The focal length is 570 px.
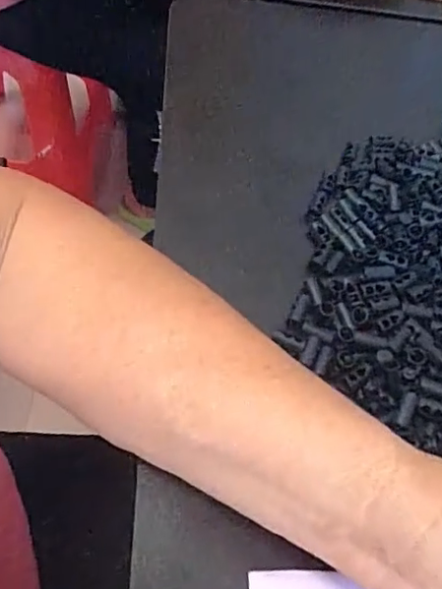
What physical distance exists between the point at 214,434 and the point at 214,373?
2.3 centimetres

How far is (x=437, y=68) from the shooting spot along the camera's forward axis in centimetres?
56.5

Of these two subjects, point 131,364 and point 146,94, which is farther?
point 146,94

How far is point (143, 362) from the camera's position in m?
0.239

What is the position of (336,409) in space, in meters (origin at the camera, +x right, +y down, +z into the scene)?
(0.044, 0.043, 0.222)

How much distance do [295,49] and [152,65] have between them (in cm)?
35.9

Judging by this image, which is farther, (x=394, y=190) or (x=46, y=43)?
(x=46, y=43)

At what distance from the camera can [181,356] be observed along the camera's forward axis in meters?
0.238

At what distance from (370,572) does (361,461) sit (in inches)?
1.44

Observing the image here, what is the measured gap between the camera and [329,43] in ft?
1.829

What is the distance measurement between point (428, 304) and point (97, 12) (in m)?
0.676

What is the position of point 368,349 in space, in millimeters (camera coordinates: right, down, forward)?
(79, 28, 308)

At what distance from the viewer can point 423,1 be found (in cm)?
53.3

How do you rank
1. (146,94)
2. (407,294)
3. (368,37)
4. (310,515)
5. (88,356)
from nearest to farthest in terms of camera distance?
(310,515), (88,356), (407,294), (368,37), (146,94)

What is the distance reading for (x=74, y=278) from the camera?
10.11 inches

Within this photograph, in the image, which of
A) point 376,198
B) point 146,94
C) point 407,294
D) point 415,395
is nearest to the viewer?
point 415,395

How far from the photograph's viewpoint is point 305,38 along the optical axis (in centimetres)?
55.1

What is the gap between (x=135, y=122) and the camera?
3.107 ft

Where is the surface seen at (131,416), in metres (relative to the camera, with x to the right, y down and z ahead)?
(-0.037, 0.050, 0.245)

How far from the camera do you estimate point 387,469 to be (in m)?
0.206

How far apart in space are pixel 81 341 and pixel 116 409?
3.2cm

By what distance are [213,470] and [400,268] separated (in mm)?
172

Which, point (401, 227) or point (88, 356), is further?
point (401, 227)
